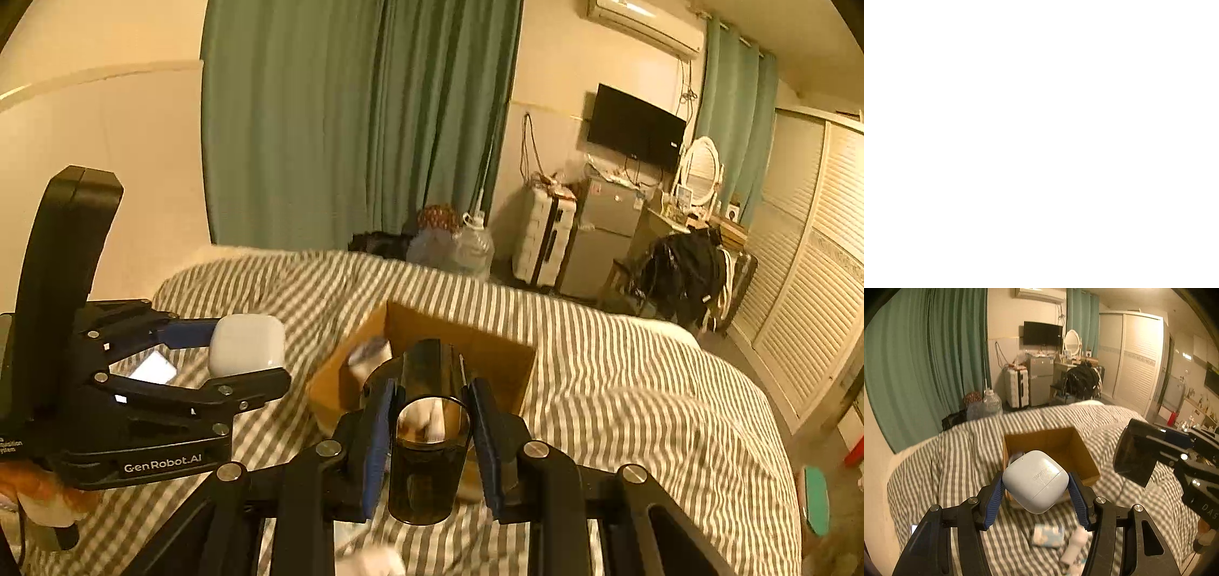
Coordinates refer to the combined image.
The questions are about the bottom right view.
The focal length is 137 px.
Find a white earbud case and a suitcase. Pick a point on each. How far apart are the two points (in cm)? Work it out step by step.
White earbud case: pixel (1035, 481), depth ≈ 10.1 cm
Suitcase: pixel (1017, 390), depth ≈ 186.5 cm
Gap in the image plane ≈ 78.0 cm
Depth gap = 186.5 − 10.1 = 176.4 cm
Total distance = √(gap in the image plane² + depth gap²) = √(78.0² + 176.4²) = 192.9 cm
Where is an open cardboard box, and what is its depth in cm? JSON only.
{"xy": [1063, 443], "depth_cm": 44.3}
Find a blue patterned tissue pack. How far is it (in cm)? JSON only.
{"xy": [1048, 535], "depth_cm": 25.7}
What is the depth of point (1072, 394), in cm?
149.8
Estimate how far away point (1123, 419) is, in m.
0.659
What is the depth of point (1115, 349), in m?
1.950
